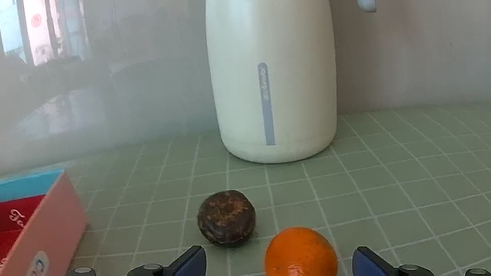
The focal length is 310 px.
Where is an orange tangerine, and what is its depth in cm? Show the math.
Pixel: (301, 264)
Edge pixels: (263, 265), (337, 265)
Size in the image = 337 - 263 = 74 px
Physical size ≈ 4.1 cm
Depth = focal length * physical size / size in the image = 310 * 4.1 / 74 = 17.2 cm
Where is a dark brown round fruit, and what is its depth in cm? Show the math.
Pixel: (226, 217)
Edge pixels: (198, 226), (255, 212)
Size in the image = sqrt((255 - 198)^2 + (226 - 212)^2) = 59 px
Physical size ≈ 4.3 cm
Depth = focal length * physical size / size in the image = 310 * 4.3 / 59 = 22.6 cm
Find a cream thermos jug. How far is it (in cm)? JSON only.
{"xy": [272, 55], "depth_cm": 26.1}
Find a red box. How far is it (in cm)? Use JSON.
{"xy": [46, 234], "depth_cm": 18.2}
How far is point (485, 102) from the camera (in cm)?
42.8
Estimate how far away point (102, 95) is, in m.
0.380
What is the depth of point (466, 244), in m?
0.196
